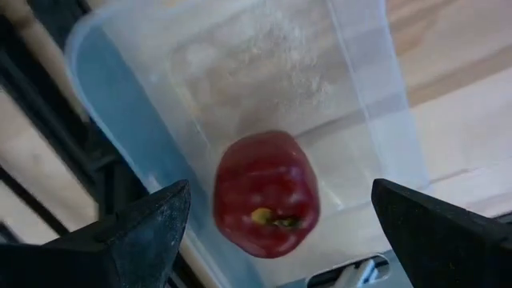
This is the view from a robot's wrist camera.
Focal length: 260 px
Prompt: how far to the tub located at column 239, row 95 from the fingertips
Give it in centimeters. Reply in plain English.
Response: The tub sits 10.9cm from the gripper's fingertips.

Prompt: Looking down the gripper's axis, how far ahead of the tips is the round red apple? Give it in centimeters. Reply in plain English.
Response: In the gripper's forward direction, the gap from the tips to the round red apple measures 2.2cm.

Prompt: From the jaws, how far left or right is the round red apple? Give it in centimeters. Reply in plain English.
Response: For the fingers to line up with the round red apple, the hand should shift 0.6cm left.

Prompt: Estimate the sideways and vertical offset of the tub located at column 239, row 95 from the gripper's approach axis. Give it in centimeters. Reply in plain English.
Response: Aligning the claw with the tub located at column 239, row 95 in the tool frame takes 2.5cm left and 2.4cm up.

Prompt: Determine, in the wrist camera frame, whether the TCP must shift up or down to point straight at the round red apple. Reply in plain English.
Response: Aiming the end effector at the round red apple requires, in the camera image, a move down.

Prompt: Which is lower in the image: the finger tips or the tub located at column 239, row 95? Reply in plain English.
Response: The finger tips are lower in the image.

